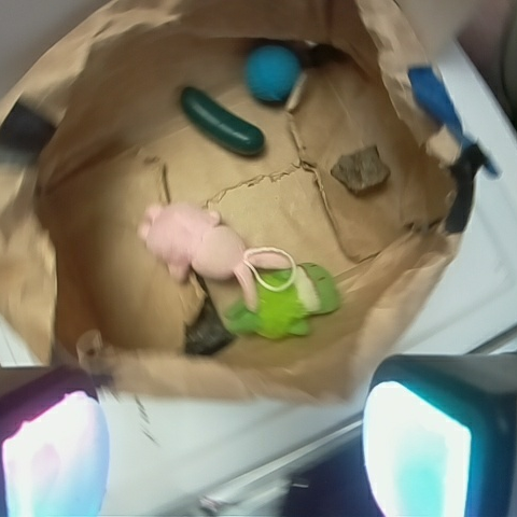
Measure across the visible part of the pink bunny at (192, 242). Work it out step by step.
Actual size ≈ 9.0 cm
Edges: (145, 214), (253, 280)
Apparent size = √((253 − 145)² + (280 − 214)²) = 127 px
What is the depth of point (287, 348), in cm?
23.0
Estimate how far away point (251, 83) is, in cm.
25.4
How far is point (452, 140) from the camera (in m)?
0.153
